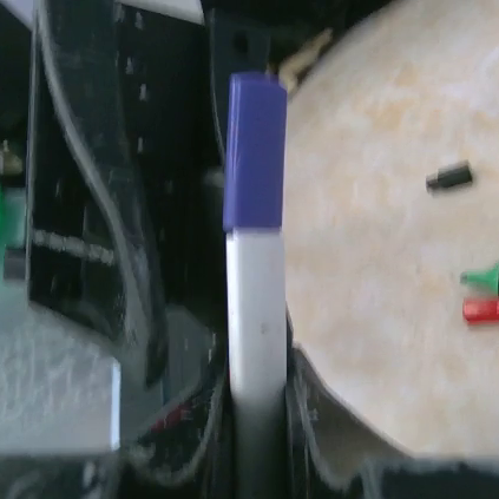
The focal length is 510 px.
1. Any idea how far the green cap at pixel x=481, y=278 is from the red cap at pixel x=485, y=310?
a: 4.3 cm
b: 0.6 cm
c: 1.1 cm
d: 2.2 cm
d
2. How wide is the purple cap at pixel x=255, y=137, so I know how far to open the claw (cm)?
1.1 cm
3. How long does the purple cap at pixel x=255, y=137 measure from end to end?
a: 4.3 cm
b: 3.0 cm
b
